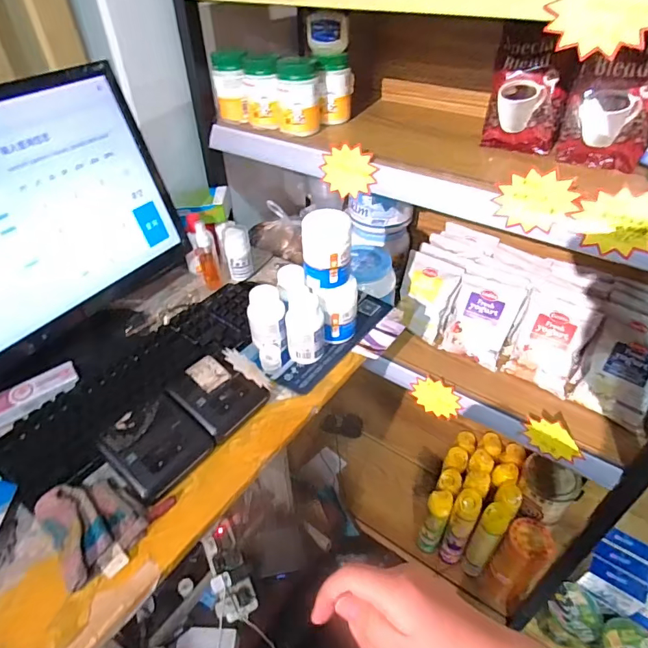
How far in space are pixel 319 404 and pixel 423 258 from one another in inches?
17.81

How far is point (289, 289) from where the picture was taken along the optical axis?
2.224 feet

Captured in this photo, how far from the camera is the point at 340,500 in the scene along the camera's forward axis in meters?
1.415

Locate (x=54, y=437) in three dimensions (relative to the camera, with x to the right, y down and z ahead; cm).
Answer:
(-34.6, 14.7, 57.1)

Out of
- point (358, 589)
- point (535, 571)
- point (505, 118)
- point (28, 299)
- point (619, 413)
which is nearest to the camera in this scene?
point (358, 589)

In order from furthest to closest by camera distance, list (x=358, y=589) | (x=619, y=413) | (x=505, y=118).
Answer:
1. (x=619, y=413)
2. (x=505, y=118)
3. (x=358, y=589)

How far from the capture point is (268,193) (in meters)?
1.102

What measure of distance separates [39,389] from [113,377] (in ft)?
0.319

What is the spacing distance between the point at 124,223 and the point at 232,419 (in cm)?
36.1

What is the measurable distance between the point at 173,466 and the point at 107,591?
134 millimetres

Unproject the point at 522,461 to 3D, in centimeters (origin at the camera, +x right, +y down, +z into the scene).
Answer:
(50.6, 35.2, 113.3)

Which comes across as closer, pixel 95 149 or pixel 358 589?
pixel 358 589

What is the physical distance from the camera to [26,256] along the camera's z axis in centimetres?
59.0

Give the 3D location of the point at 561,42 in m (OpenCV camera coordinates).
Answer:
(0.244, -0.288, 0.455)

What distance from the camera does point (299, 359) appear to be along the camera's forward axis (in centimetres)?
67.1

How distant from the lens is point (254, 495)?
126.0 centimetres

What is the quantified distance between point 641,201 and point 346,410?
1.227 metres

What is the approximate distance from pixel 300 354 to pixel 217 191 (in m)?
0.398

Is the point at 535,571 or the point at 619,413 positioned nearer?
the point at 619,413

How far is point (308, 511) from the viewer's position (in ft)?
4.145

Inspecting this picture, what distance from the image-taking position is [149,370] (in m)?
0.654

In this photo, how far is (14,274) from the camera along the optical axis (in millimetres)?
583

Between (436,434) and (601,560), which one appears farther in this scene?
(436,434)
